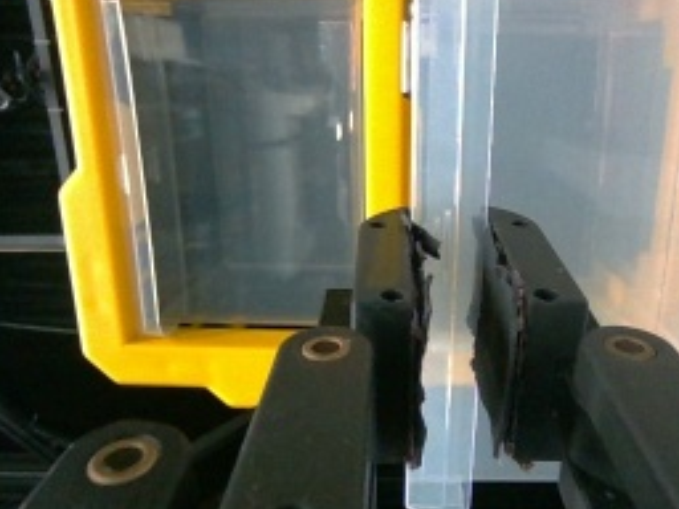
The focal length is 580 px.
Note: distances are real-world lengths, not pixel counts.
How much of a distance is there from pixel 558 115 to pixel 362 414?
5.66 inches

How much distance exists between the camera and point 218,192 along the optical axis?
0.202 meters

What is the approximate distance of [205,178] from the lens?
0.661 ft

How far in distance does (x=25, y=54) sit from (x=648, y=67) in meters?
2.456

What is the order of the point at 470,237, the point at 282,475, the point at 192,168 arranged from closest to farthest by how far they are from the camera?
the point at 282,475 < the point at 470,237 < the point at 192,168

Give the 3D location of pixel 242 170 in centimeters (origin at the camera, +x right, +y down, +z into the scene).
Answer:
(-3.2, -2.9, 19.9)

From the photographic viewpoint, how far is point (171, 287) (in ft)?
0.686

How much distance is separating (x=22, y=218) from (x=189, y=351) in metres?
2.437

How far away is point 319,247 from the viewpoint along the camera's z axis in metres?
0.201

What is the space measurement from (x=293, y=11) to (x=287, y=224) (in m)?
0.069

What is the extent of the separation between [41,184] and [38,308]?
47.7 cm

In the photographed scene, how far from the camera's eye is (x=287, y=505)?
5.1 cm

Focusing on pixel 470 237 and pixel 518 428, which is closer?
pixel 518 428

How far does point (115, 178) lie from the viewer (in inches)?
7.58

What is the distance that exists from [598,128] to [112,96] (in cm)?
15.3

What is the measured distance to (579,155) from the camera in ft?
0.581

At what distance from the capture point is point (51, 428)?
1.361 m

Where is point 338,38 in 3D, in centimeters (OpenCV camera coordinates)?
(0.0, -6.9, 18.2)

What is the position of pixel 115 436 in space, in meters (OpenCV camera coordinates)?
(-0.024, 0.020, 0.065)

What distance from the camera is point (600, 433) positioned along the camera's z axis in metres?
0.065

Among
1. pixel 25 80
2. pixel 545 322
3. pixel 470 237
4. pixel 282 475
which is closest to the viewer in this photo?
pixel 282 475

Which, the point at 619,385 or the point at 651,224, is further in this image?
the point at 651,224

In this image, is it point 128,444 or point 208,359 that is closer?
point 128,444
